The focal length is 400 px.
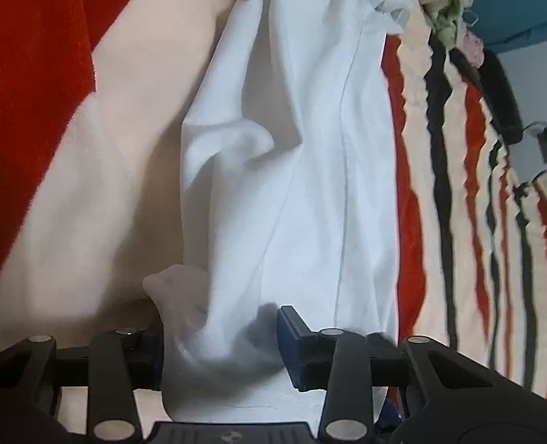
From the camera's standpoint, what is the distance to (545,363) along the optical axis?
1.02 metres

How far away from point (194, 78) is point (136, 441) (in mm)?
185

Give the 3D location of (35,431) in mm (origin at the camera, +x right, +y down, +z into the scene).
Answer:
(-40, 36, 52)

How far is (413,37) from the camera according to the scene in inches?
23.45

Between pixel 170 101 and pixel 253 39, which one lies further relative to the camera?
pixel 253 39

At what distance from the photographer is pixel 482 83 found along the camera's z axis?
5.677ft

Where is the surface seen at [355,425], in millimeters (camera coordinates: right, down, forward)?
(16, 37, 64)

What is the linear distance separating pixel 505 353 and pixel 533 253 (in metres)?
0.47

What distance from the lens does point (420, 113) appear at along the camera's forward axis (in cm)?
56.7

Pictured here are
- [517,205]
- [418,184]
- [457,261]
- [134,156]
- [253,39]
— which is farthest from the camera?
[517,205]

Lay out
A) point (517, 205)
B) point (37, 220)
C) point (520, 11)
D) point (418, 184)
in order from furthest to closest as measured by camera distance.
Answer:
point (520, 11) → point (517, 205) → point (418, 184) → point (37, 220)

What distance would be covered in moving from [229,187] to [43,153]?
0.245 ft

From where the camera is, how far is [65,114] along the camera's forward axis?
13.7 centimetres

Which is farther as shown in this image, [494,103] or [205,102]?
[494,103]

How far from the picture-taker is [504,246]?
0.96 metres

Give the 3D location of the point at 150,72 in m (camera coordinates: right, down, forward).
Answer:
(-0.060, -0.074, 0.180)

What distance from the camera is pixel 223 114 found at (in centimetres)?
19.9

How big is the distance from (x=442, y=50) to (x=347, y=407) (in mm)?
813

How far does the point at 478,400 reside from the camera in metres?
0.07

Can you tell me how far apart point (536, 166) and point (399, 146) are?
5.261 feet

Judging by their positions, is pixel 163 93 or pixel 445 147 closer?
pixel 163 93

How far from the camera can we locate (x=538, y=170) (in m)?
1.57

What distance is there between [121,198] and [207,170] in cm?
3.9
